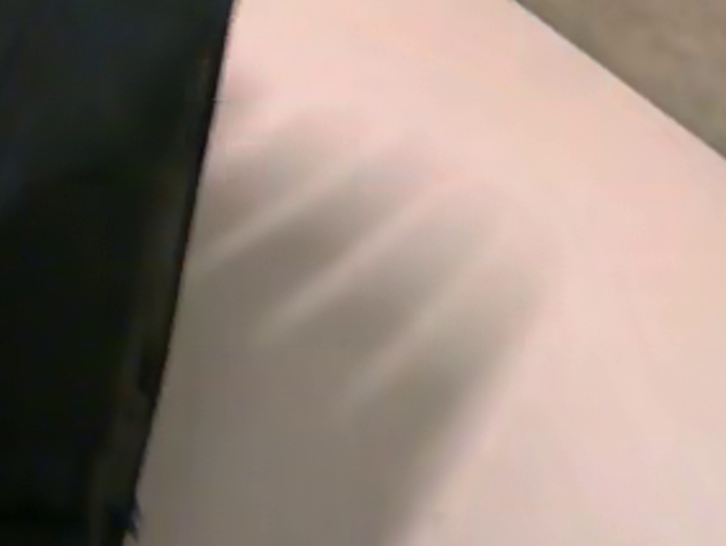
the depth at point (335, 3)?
~446 mm
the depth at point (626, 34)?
~529 mm
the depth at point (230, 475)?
~281 mm
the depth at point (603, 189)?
~444 mm
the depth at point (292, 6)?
~429 mm
